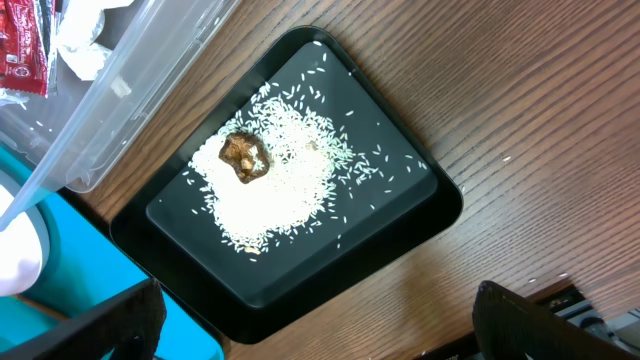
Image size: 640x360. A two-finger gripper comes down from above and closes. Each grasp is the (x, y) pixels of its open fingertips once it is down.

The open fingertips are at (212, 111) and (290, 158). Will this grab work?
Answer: No

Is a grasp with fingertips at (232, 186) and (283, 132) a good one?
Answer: Yes

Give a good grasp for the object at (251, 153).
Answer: [[232, 172], [266, 134]]

